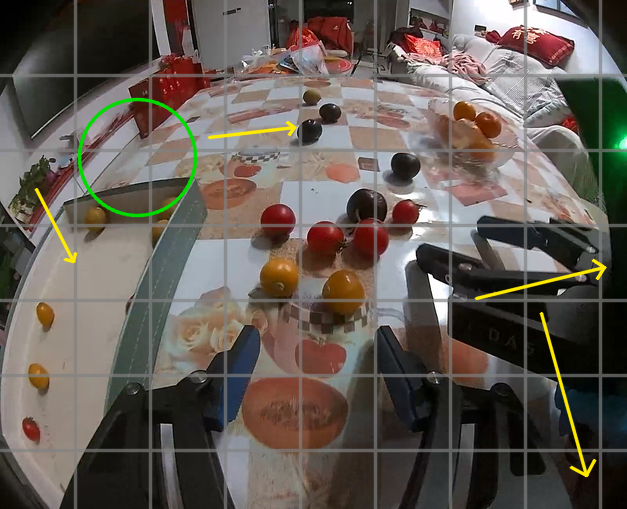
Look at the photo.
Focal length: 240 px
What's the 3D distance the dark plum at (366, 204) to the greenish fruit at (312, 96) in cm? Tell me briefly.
Roughly 26.0 cm.
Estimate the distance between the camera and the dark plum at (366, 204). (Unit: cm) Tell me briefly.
Close to 15.0 cm.
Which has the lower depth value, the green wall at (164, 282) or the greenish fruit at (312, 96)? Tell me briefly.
Looks like the green wall.
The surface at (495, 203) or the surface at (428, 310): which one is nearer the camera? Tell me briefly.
The surface at (428, 310), by the look of it.
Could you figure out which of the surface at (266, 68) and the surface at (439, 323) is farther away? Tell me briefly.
The surface at (266, 68) is further away.
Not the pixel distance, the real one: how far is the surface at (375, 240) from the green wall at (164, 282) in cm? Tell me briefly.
Approximately 12.9 cm.
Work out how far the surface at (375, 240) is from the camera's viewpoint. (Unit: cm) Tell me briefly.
The surface at (375, 240) sits about 13.9 cm away.
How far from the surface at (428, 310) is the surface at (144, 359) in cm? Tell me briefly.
16.4 cm or so.
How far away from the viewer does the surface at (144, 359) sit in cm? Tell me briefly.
Maybe 9.9 cm.
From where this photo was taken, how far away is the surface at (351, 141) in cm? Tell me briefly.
Somewhere near 23.5 cm.
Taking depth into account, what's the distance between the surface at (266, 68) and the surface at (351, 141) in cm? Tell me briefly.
Estimated: 79.4 cm.
